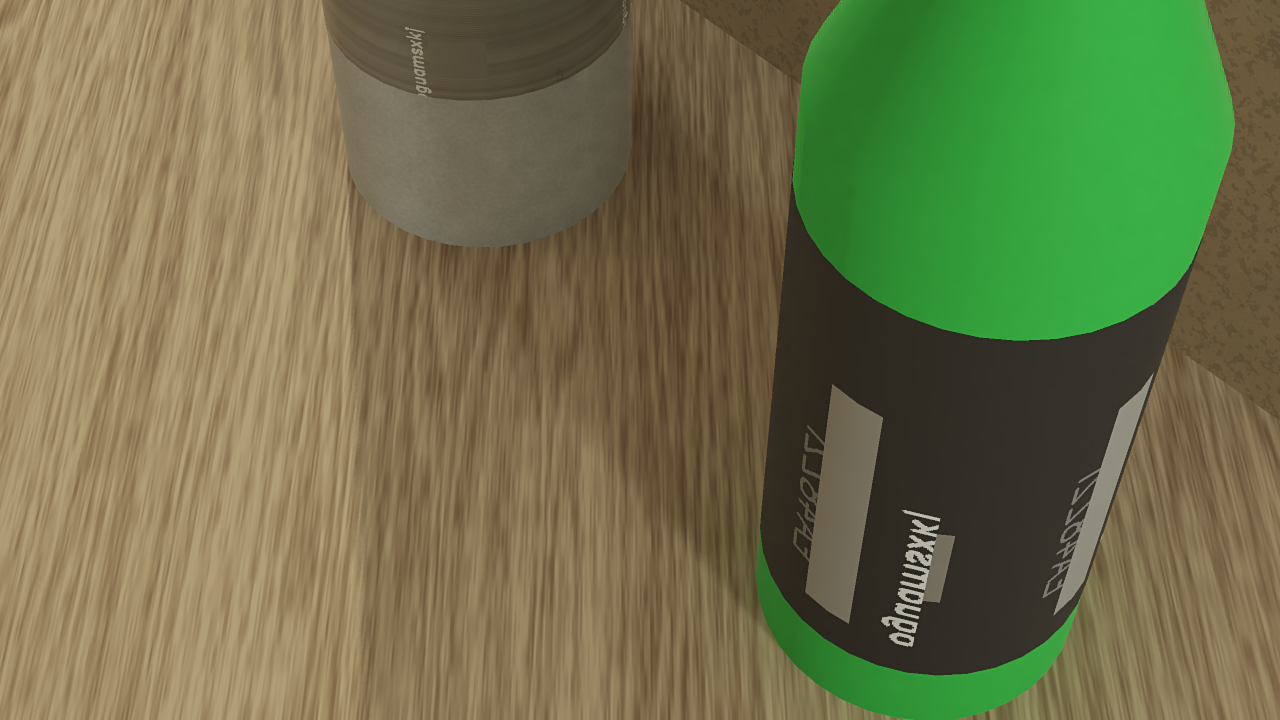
Question: depth from camera for the surface at (x=1105, y=563)
Give it in centimetres. Just the number.
Answer: 33.7

Question: depth from camera for the surface at (x=1021, y=358)
Give it in centimetres. Just the number.
Answer: 24.4

Question: How much farther into the scene does the surface at (x=447, y=40) lie than the surface at (x=887, y=388) (centimetres)? Just the number.
Answer: 8.7

Question: How far does the surface at (x=53, y=459) sit from the surface at (x=442, y=253) (centimetres)? Just the number.
Answer: 8.5

Question: Between the surface at (x=442, y=253) and the surface at (x=907, y=359), what's closest to the camera?
Answer: surface at (x=907, y=359)

Question: distance camera the surface at (x=53, y=459)
Give it in centimetres. Just the number.
Answer: 35.1

